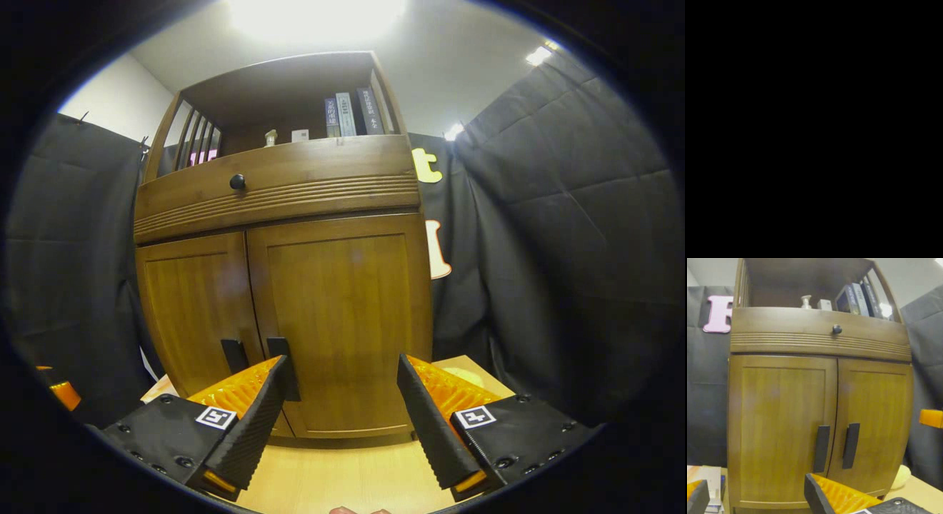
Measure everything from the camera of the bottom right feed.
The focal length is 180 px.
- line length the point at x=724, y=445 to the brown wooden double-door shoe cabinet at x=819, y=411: 71.5 cm
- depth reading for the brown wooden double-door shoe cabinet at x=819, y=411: 48.4 cm
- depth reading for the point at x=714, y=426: 86.5 cm
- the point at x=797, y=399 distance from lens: 46.9 cm
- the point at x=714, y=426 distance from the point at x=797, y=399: 67.7 cm
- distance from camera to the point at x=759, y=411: 44.1 cm
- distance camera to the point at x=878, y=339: 53.8 cm
